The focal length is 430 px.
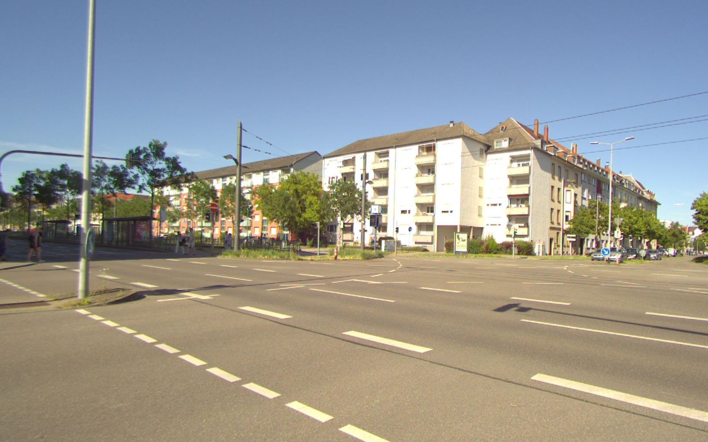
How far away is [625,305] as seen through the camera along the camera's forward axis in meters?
9.59

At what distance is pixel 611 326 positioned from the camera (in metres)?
7.18

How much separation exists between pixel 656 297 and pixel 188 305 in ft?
37.7

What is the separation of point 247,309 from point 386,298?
325 centimetres

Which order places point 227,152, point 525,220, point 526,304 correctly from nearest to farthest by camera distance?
point 526,304, point 227,152, point 525,220

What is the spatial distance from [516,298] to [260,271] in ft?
32.1

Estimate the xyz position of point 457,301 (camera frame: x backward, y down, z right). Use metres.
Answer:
(-9.66, 1.77, 2.35)

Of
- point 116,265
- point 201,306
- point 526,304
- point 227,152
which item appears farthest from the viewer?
point 227,152

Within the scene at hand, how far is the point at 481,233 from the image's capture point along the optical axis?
6117 centimetres

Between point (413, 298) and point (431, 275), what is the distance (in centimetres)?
609

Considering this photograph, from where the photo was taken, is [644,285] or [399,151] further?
[399,151]

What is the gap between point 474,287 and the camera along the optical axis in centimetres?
1248

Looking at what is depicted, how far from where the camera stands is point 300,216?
6982cm

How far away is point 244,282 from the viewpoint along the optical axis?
12.8 meters

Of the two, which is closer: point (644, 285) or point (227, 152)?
point (644, 285)

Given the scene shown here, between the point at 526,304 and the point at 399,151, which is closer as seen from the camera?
the point at 526,304

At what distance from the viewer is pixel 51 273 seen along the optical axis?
14.0m

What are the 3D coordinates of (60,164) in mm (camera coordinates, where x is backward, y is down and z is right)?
(-56099, -6821, -36742)

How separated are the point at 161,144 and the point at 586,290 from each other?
34732 mm

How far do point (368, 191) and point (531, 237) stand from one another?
24700 mm

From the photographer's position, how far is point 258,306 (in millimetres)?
8559

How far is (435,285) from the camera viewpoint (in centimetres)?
1292

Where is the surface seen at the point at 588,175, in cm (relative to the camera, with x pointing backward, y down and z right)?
(-7737, -802, 4289)
